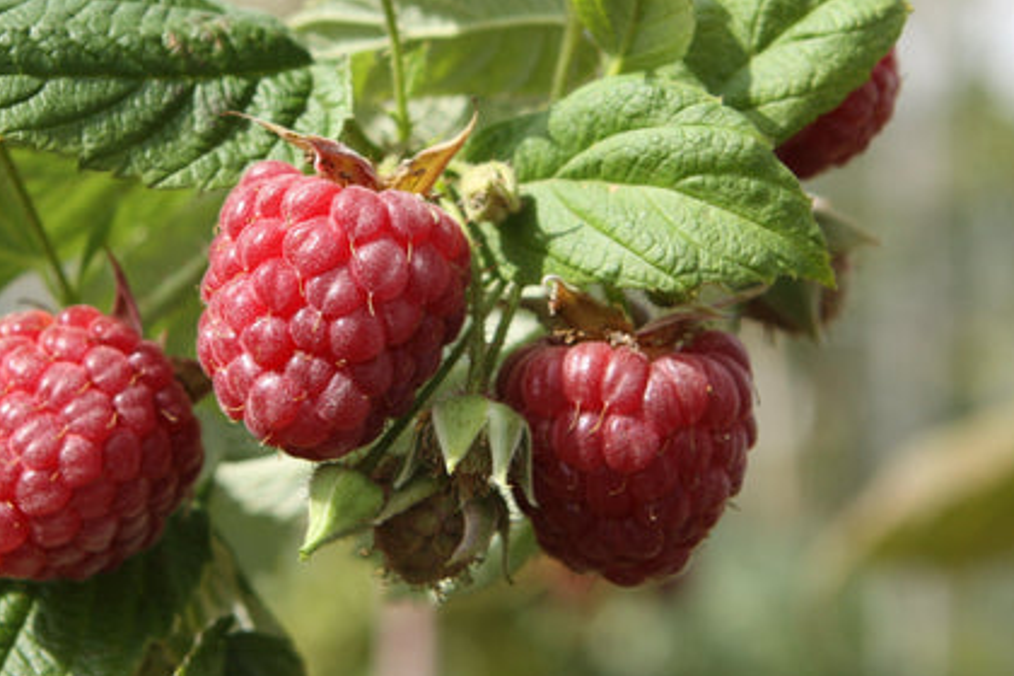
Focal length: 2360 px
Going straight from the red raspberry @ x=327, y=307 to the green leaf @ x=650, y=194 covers 3 cm.
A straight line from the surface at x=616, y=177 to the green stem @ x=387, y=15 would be 3 cm long.
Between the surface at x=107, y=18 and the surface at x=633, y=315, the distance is 5 cm.
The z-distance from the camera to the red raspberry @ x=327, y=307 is 18 cm.
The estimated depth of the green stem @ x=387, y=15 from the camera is 20 cm.
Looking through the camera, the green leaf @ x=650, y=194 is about 18 cm away.
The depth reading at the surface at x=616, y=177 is 18 cm.
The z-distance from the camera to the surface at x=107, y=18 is 19 cm.
